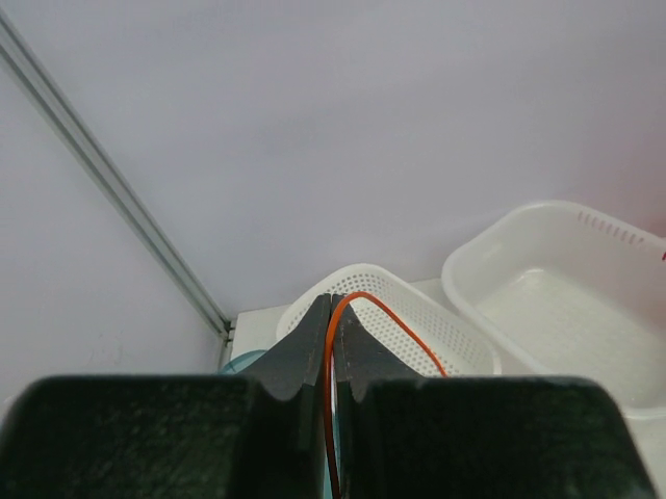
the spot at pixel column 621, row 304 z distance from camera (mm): 668
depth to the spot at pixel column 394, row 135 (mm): 604
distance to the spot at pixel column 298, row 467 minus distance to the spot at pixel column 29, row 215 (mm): -427
